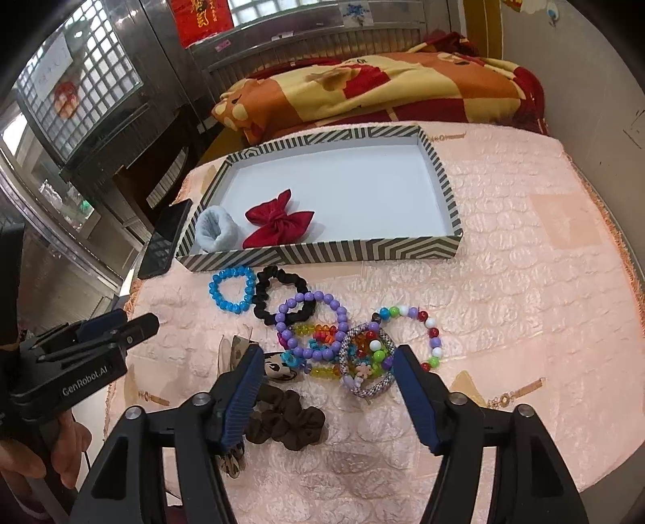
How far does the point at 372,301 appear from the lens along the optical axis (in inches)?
8.94

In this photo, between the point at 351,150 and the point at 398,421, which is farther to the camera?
the point at 351,150

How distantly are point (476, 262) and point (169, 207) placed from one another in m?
0.499

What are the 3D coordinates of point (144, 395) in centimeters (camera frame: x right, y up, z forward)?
(-22.4, -13.6, 22.5)

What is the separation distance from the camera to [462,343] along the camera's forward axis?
18.9cm

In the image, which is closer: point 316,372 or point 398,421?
point 398,421

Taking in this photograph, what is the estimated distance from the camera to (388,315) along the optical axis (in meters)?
0.210

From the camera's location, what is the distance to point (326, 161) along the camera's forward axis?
0.346 metres

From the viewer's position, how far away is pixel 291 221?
27.4 cm

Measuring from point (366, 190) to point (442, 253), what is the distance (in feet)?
0.432

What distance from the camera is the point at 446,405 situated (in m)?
0.069

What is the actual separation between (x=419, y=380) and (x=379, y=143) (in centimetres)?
36.5

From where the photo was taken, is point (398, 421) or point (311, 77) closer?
point (398, 421)

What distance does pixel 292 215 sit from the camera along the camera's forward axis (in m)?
0.274

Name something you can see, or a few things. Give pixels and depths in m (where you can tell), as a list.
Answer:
- purple bead bracelet (313, 329)
- black scrunchie (282, 296): 0.251 m
- brown scrunchie (284, 421): 0.171 m
- red bow (278, 220): 0.278 m
- grey-blue fluffy band (215, 230)
- black phone (165, 240): 0.344 m

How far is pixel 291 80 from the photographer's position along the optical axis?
34.6cm

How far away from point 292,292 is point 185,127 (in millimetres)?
693

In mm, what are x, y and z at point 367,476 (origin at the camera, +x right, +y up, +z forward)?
(33, -152, 153)
